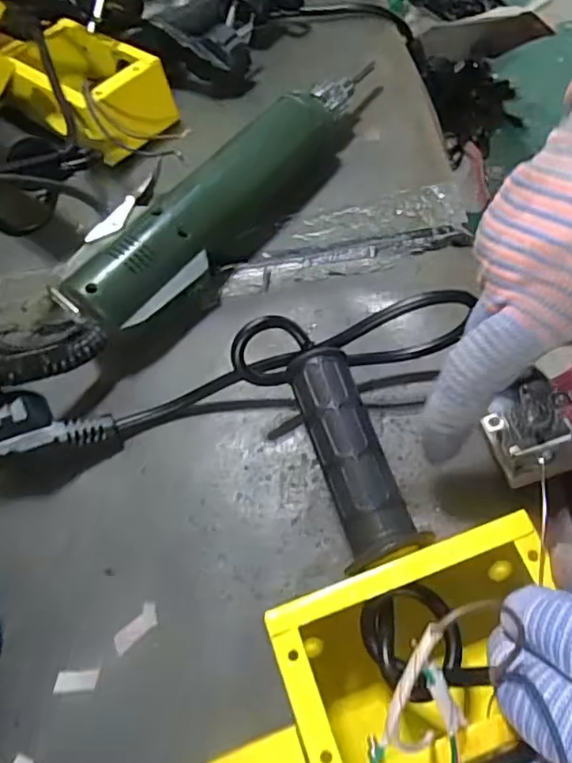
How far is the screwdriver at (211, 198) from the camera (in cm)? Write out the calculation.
Edges: (69, 316), (374, 64)
Actual span across the line of sight ≈ 22.6 cm
Span in pixels = √((374 - 69)² + (316 - 64)²) = 396 px
Focal length ≈ 580 px
Distance = focal length · actual span / span in pixels = 580 · 22.6 / 396 = 33.1 cm
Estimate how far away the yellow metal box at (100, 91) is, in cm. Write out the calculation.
Edges: (7, 41), (163, 134)
Actual span across the line of sight ≈ 12.0 cm
Span in pixels = √((163 - 7)² + (134 - 41)²) = 182 px
Distance = focal length · actual span / span in pixels = 580 · 12.0 / 182 = 38.2 cm
